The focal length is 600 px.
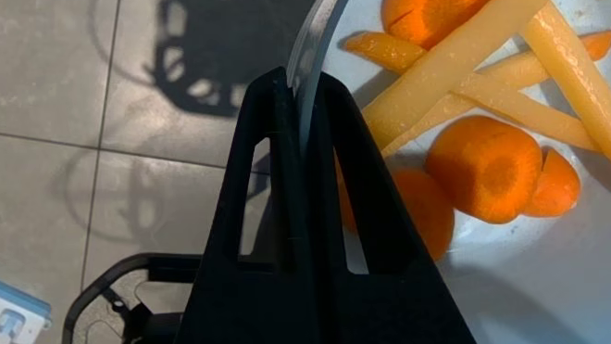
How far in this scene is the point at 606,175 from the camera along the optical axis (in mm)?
183

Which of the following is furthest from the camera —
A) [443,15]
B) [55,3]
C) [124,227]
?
[124,227]

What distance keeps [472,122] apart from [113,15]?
633 mm

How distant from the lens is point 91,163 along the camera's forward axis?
2.494ft

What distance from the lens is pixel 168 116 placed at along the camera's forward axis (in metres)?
0.758

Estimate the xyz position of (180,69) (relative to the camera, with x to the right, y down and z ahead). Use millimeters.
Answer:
(-159, -130, 742)

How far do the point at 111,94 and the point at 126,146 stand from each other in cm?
7.2

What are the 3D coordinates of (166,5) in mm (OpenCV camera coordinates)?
(-173, -205, 715)

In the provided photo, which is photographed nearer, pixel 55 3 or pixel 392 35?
pixel 392 35

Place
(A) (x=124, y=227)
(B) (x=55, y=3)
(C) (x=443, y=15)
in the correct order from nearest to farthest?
1. (C) (x=443, y=15)
2. (B) (x=55, y=3)
3. (A) (x=124, y=227)

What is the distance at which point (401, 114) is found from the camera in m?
0.147

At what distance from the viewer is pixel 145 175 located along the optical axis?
0.779 meters

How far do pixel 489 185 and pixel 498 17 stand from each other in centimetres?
4.3

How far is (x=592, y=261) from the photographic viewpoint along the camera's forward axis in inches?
7.12

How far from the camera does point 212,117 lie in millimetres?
770

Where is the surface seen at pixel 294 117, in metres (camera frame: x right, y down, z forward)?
(-0.002, -0.011, 0.117)

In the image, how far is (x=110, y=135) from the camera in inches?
29.64

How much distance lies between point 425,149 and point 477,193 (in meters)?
0.020

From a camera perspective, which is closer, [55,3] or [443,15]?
[443,15]

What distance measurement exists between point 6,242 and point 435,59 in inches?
30.42

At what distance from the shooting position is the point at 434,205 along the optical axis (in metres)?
0.170

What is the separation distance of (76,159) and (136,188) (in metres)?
0.086
